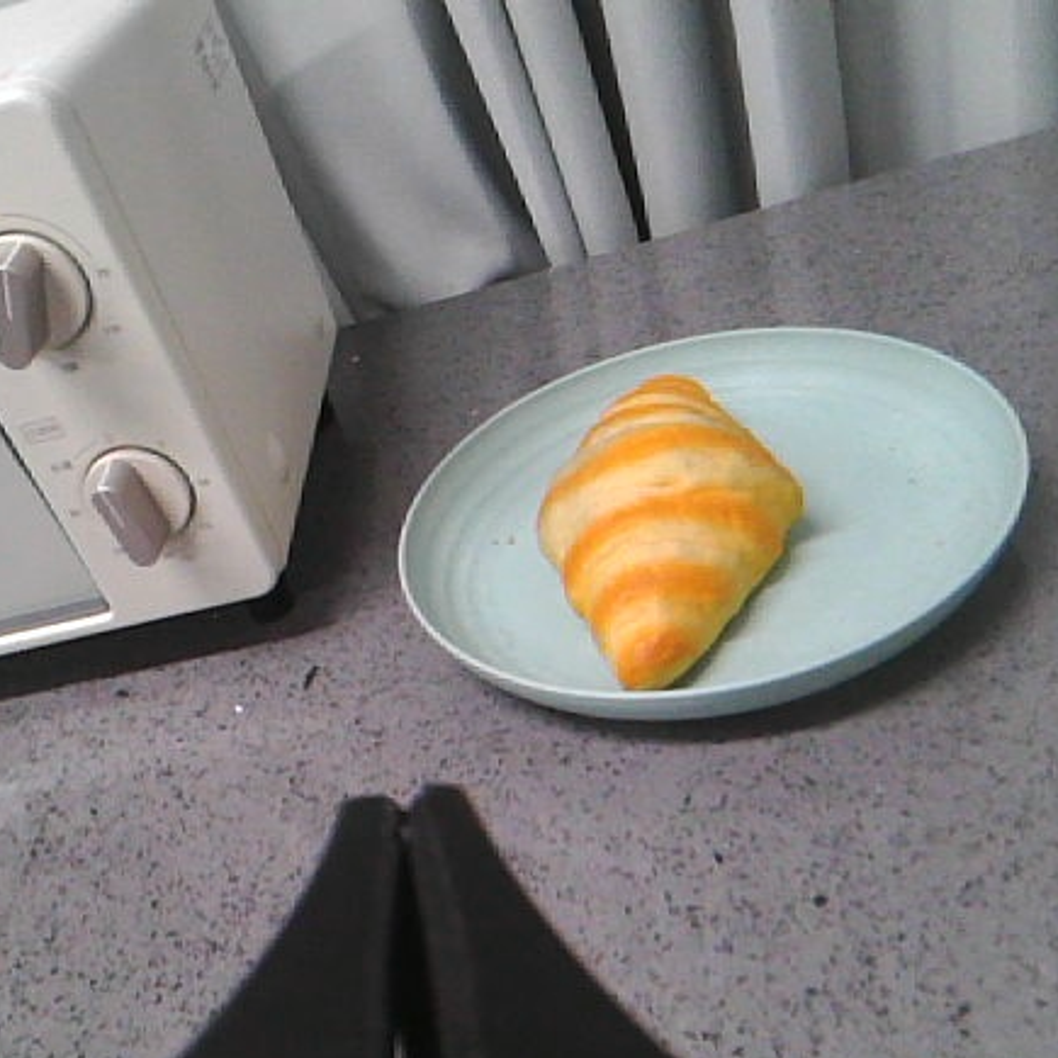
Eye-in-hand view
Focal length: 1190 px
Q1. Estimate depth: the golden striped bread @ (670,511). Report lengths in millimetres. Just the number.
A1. 355

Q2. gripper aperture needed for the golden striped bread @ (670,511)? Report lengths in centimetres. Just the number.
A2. 7.5

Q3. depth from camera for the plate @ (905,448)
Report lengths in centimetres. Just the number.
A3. 40.1

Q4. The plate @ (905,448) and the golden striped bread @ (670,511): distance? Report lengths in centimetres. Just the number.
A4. 10.2

